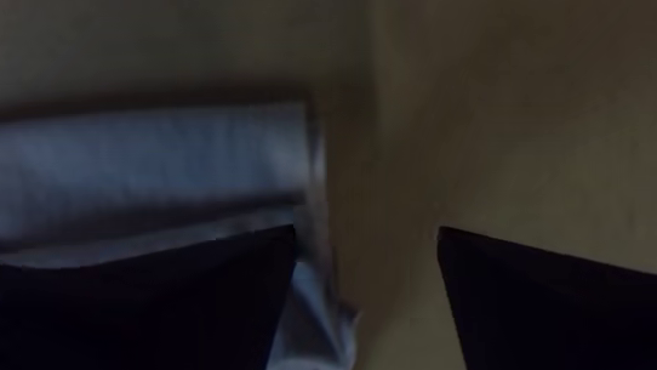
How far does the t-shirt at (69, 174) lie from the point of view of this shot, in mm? roughly 131 mm
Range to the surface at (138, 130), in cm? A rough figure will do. roughly 13 cm
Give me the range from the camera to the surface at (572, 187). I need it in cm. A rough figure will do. roughly 16 cm
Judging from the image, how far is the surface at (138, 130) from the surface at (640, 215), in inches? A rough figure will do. roughly 9 in
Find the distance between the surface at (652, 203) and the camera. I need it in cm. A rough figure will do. roughly 17 cm
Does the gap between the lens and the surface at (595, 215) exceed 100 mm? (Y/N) Y
